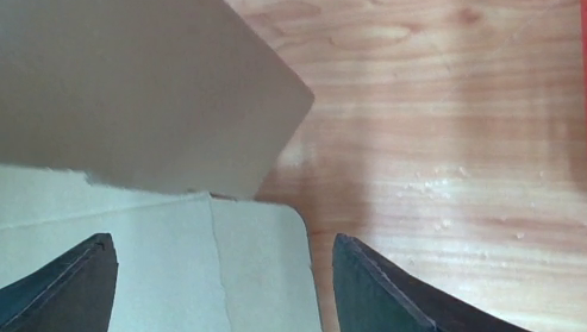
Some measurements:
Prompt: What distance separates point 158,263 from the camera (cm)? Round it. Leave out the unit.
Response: 30

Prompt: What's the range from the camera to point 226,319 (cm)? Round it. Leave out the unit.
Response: 29

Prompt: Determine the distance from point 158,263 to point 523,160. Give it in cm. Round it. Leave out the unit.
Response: 21

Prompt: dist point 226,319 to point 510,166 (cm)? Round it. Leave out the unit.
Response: 18

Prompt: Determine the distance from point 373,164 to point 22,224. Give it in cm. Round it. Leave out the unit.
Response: 22

